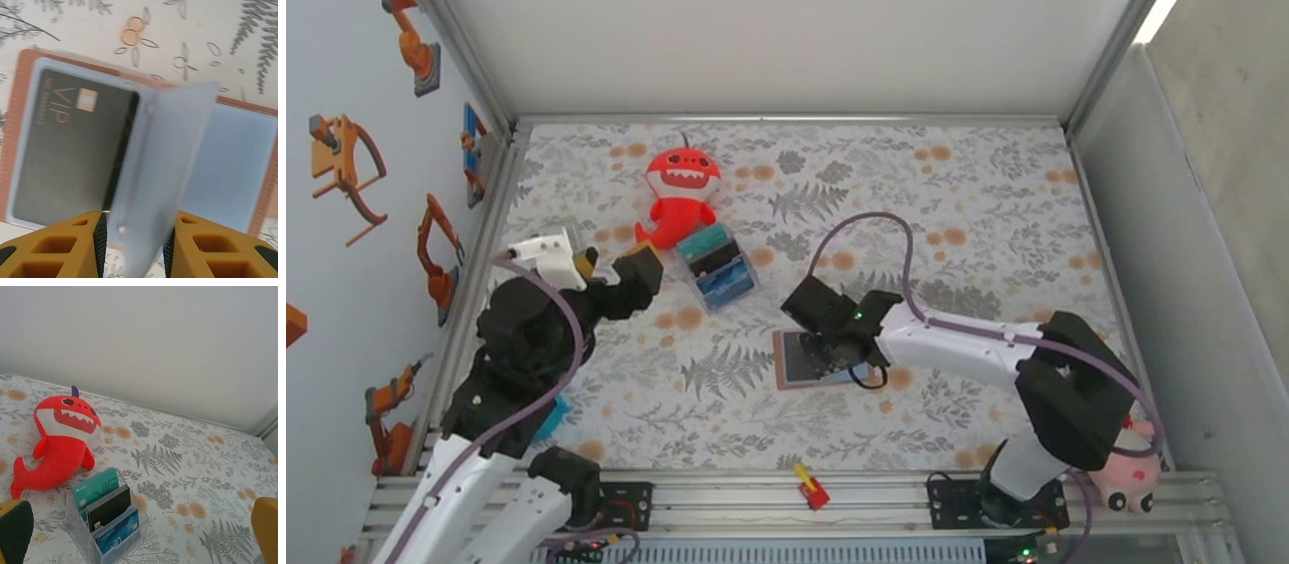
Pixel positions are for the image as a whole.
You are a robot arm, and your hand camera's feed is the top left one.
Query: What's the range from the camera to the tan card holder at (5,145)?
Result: 13.2 cm
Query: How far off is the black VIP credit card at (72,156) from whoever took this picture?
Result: 12.5 cm
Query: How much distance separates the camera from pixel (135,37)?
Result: 13.0 cm
